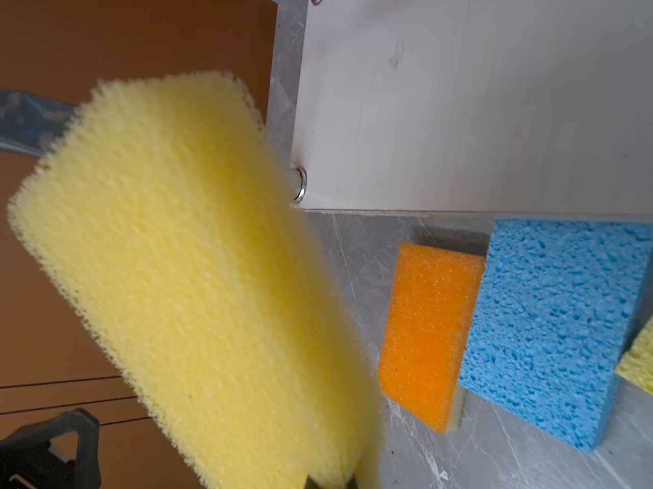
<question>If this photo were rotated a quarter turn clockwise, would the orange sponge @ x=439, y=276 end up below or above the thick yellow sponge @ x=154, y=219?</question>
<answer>Below.</answer>
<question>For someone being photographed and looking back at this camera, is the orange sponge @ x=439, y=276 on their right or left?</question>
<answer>Left.</answer>
